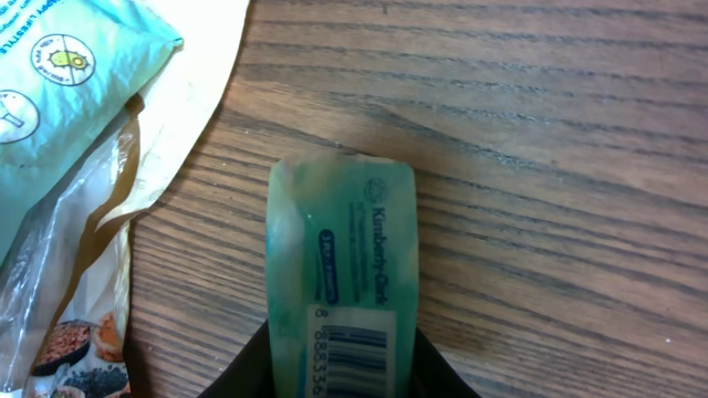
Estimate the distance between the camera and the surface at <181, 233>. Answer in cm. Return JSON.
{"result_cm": 12.3}
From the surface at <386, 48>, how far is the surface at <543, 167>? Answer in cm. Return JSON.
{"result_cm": 5.8}
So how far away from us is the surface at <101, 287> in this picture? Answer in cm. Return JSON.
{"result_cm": 11.6}
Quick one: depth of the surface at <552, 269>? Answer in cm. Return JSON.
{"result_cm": 10.2}
